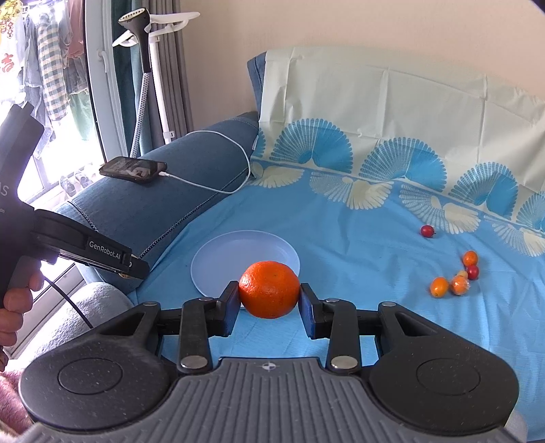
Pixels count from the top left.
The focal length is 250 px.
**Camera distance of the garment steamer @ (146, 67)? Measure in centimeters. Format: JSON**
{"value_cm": 70.2}

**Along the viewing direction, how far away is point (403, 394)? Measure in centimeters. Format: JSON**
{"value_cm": 4.2}

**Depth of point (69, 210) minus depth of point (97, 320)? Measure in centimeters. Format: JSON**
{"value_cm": 8.2}

